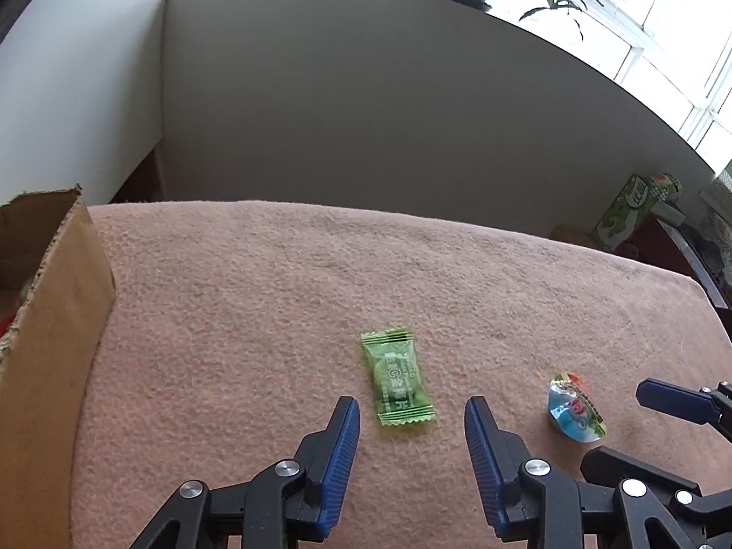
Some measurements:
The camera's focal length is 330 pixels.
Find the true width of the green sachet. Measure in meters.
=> 0.022 m
